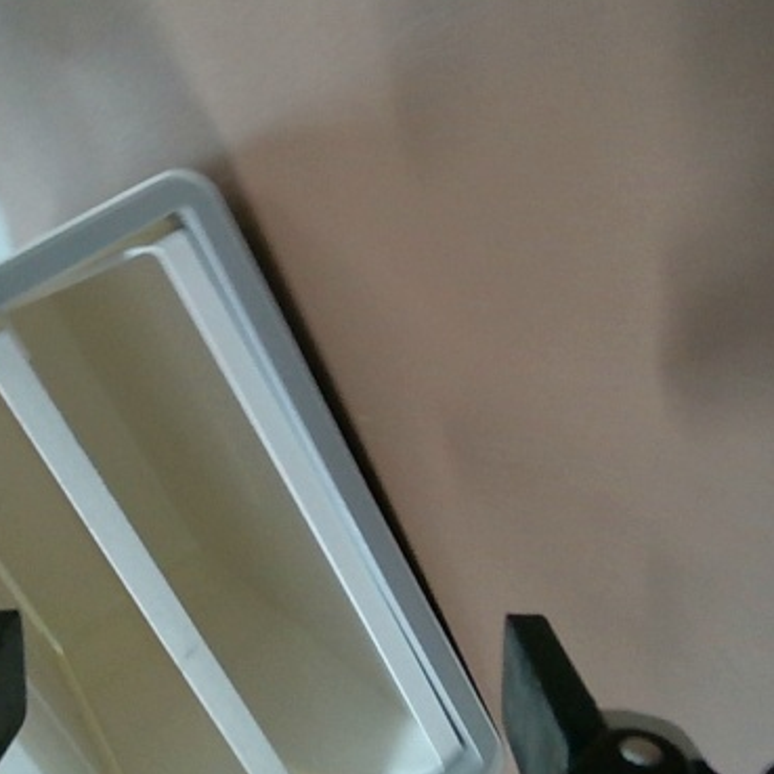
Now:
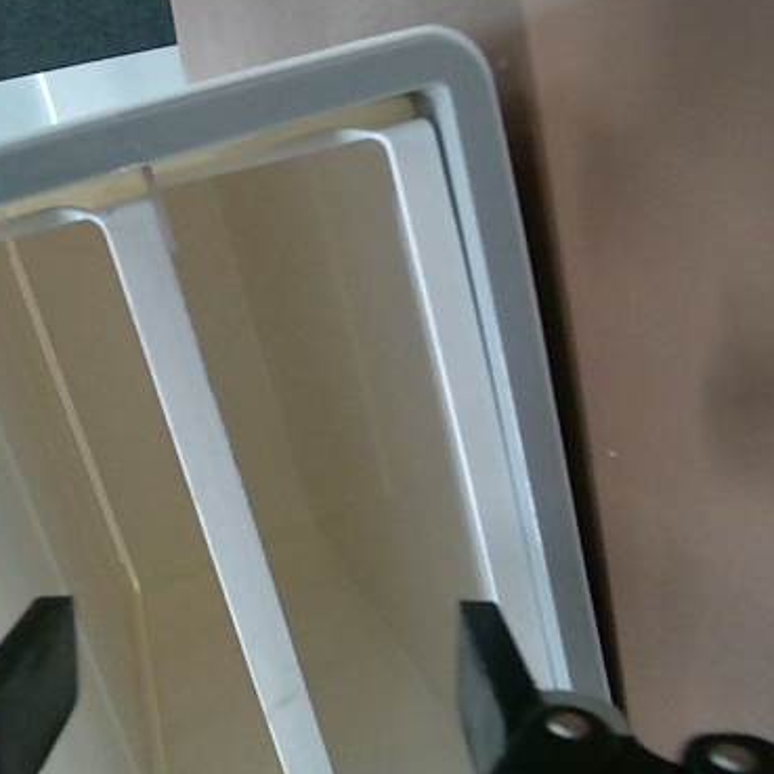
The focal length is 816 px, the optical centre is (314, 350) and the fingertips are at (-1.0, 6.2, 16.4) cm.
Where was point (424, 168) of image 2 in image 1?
[190, 263]
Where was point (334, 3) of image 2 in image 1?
[103, 136]
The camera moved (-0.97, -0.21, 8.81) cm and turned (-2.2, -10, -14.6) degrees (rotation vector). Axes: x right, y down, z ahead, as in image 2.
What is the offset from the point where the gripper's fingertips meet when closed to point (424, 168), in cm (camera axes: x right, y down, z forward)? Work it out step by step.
Same point in image 1: (190, 263)
Lens distortion: small
Corrected for the turn = (190, 263) rotated by (2.2, 10, 14.6) degrees = (361, 222)
Disparity in x = 361 - 424 = -63 px
Pixels from centre = 361 - 314 = 47 px
Depth = (focal length * move right - pixels from centre * move ahead) / disparity = (816 * (-0.97) - 47 * 8.81) / (-63) = (-791.52 - 414.07) / (-63) = -1205.59 / (-63) = 19.1 cm
Right of the camera = (x - centre x) * depth / focal length = (424 - 314) * 19.1 / 816 = 2.6 cm
Down from the camera = (y - centre y) * depth / focal length = (168 - 350) * 19.1 / 816 = -4.3 cm
Offset = (right, down, depth) - fingertips = (2.6, -4.3, 19.1) - (-1.0, 6.2, 16.4) = (3.6, -10.5, 2.7) cm
Between the fingers? no
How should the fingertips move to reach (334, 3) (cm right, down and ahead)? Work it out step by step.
Same point in image 1: (103, 136)
Lens distortion: small
Corrected for the turn = (103, 136) rotated by (2.2, 10, 14.6) degrees = (310, 80)
Disparity in y = 80 - 3 = 77 px
Pixels from centre = 80 - 350 = -270 px
Depth = (focal length * move down - pixels from centre * move ahead) / disparity = (816 * (-0.21) - (-270) * 8.81) / 77 = (-171.36 - (-2378.7)) / 77 = 2207.34 / 77 = 28.7 cm
Right of the camera = (x - centre x) * depth / focal length = (334 - 314) * 28.7 / 816 = 0.7 cm
Down from the camera = (y - centre y) * depth / focal length = (3 - 350) * 28.7 / 816 = -12.2 cm
Offset = (right, down, depth) - fingertips = (0.7, -12.2, 28.7) - (-1.0, 6.2, 16.4) = (1.7, -18.4, 12.3) cm
Between the fingers? no
